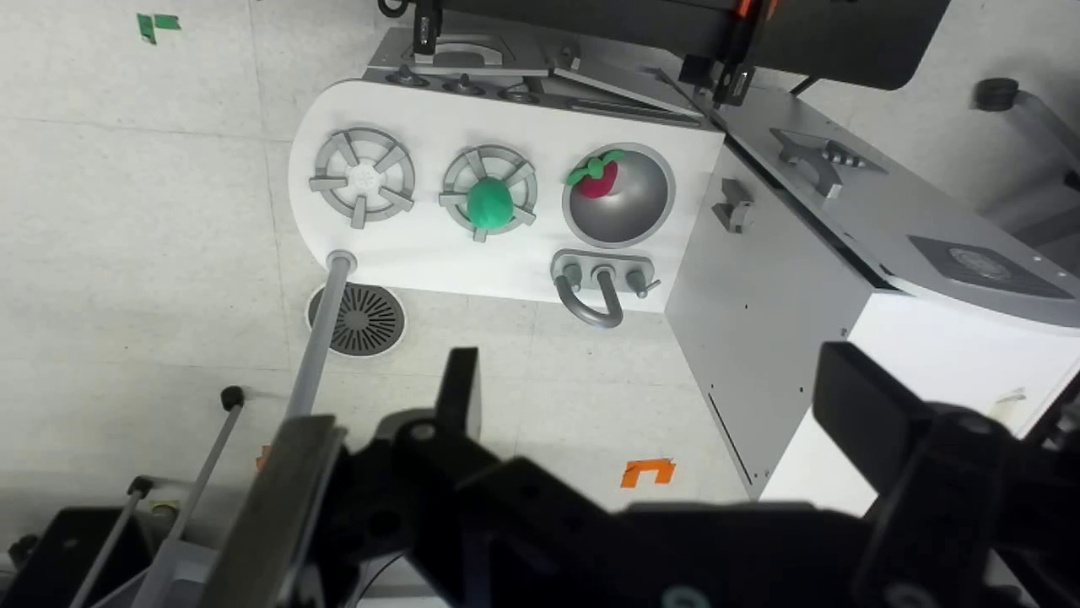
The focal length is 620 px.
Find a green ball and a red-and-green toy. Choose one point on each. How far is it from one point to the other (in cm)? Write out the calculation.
Green ball: pixel (488, 203), depth ≈ 82.0 cm
Red-and-green toy: pixel (596, 182), depth ≈ 87.9 cm
Offset in the image plane ≈ 15.2 cm
Depth offset = 87.9 − 82.0 = 5.9 cm
Straight-line distance = √(offset in the image plane² + depth offset²) = √(15.2² + 5.9²) = 16.3 cm
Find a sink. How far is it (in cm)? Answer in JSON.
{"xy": [638, 203], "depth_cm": 91.0}
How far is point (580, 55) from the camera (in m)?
1.008
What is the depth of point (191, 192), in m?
1.330
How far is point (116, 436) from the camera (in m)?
1.686
